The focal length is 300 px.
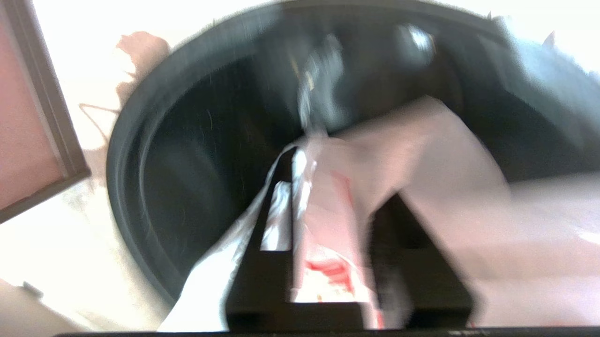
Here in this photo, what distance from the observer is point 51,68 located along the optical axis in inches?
20.48

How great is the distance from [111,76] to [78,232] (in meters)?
0.463

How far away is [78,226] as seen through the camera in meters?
0.734

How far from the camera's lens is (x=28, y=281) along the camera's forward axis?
982 mm

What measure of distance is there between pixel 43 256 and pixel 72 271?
105mm

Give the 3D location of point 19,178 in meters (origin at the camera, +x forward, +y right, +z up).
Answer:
(0.526, -0.482, -0.013)

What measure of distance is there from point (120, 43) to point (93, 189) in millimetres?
348

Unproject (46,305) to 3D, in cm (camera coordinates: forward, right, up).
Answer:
(101.6, -83.9, -44.9)

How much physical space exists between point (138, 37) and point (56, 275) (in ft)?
2.746

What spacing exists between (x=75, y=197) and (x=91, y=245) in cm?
14.7

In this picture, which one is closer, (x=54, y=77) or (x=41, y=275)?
(x=54, y=77)

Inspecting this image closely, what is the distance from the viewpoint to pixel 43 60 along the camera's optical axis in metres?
0.507

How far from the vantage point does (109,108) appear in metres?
0.526

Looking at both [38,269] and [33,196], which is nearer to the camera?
[33,196]

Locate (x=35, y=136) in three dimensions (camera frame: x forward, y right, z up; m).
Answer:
(0.533, -0.461, 0.060)

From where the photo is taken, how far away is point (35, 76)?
0.505 metres

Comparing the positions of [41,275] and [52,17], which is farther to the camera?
[41,275]

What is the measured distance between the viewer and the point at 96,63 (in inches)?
19.20

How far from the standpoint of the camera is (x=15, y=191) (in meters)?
0.526

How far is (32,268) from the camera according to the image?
0.931 meters

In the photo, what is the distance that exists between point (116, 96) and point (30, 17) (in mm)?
165
